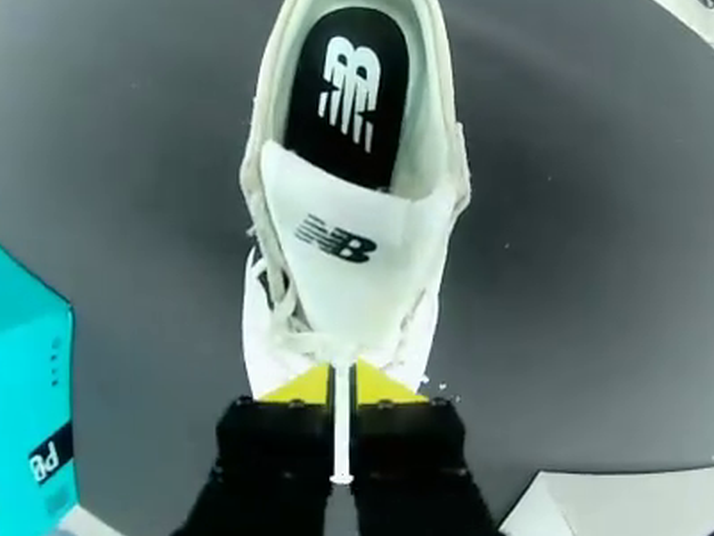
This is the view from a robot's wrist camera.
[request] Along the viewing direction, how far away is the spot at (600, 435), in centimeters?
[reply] 24.0
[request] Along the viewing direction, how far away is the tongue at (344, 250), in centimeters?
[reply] 12.4
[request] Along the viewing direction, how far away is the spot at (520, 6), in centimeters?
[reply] 19.6
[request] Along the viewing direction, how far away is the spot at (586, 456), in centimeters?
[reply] 24.3
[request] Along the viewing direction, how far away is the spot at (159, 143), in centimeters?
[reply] 22.6
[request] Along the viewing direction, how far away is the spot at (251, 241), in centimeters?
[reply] 23.2
